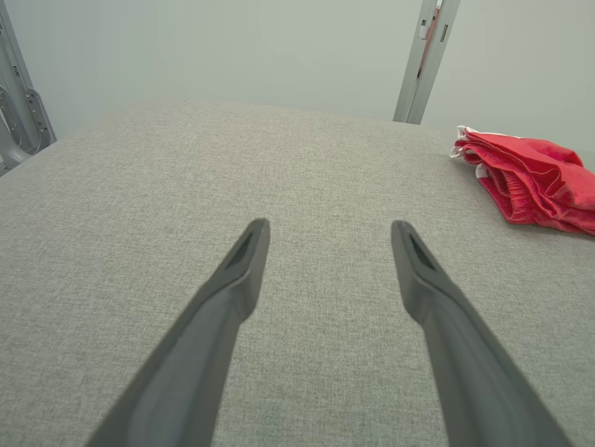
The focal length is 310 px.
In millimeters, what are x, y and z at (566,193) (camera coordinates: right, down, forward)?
(229, -25, 235)

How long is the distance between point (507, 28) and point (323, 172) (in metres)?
0.664

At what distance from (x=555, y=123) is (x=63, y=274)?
1.033 meters

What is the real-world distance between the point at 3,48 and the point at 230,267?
108.2 cm

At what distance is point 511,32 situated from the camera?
622 mm

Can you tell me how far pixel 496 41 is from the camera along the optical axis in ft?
2.091

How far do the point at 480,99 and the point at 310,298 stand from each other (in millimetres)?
778

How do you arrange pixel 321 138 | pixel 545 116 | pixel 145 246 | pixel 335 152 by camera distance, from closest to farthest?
pixel 145 246
pixel 335 152
pixel 321 138
pixel 545 116

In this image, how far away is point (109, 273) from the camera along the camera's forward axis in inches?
8.39

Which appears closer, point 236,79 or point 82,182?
point 82,182

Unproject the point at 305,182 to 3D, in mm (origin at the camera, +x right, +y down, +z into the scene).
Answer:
(9, -41, 298)

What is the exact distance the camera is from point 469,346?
61mm

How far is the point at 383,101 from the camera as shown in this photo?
75.1 centimetres

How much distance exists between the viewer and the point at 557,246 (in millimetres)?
250

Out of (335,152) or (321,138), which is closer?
(335,152)

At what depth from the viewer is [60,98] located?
84.4 cm

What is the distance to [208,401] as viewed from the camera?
65 millimetres

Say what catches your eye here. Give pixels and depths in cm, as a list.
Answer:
- red garment (556, 186): 23.8 cm
